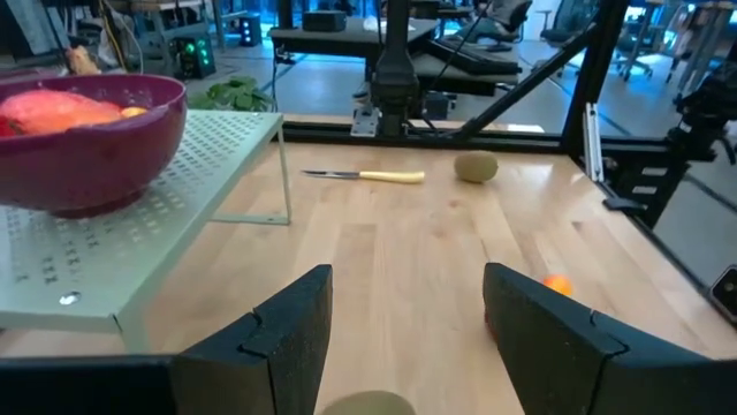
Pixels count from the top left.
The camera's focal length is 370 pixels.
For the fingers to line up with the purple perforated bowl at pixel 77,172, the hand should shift 17.4 cm left.
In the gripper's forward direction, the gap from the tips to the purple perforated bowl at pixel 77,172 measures 10.3 cm.
